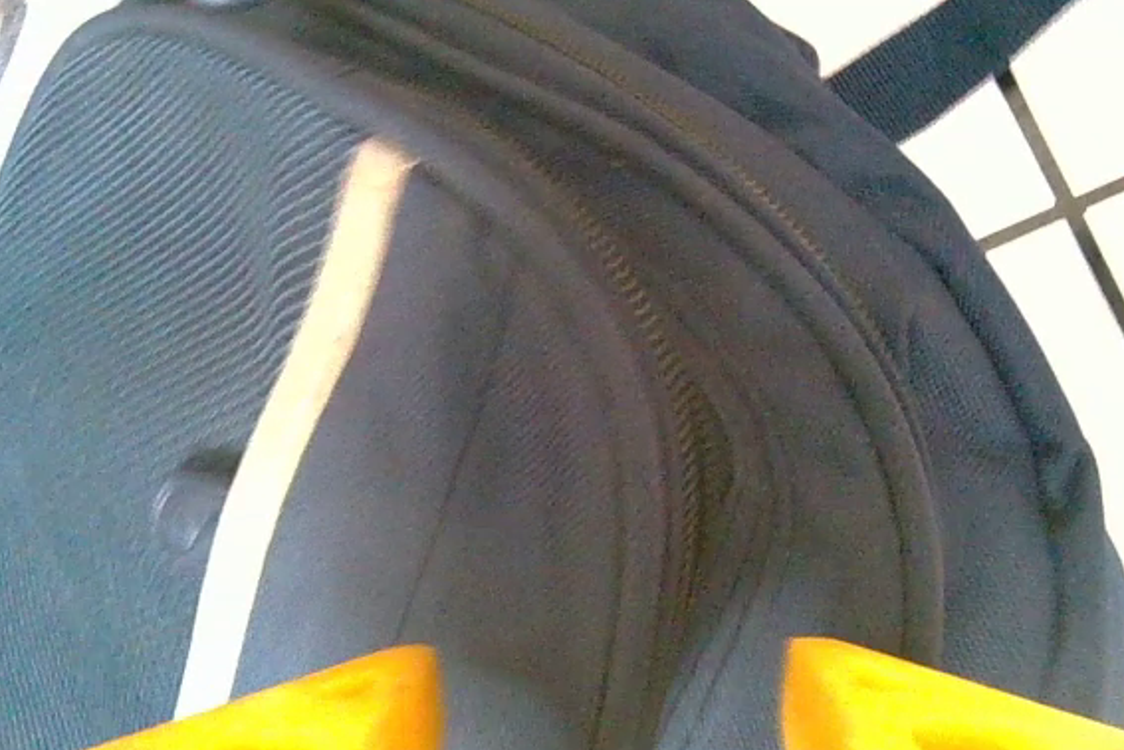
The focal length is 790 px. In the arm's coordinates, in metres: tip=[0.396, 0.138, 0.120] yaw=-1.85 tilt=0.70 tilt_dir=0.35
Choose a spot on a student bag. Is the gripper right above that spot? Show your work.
Student bag: pixel (558, 368)
Where the gripper would land: (709, 626)
Offset right in the picture ≈ -0.016 m
Offset up in the picture ≈ 0.041 m
Picture right, in the arm's axes = (cos(yaw), sin(yaw)) = (cos(-1.85), sin(-1.85)) = (-0.276, -0.961)
Picture up, in the arm's axes = (-sin(yaw), cos(yaw)) = (0.961, -0.276)
Move = offset right × picture right + offset up × picture up = -0.016 × (-0.276, -0.961) + 0.041 × (0.961, -0.276) = (0.044, 0.004) m
Goal = tip + move = (0.396, 0.138) + (0.044, 0.004) = (0.440, 0.142) m
Distance to move = √(0.044² + 0.004²) = 0.044 m
Lined up (within 0.02 m)? 0.044 ≥ 0.02, so no
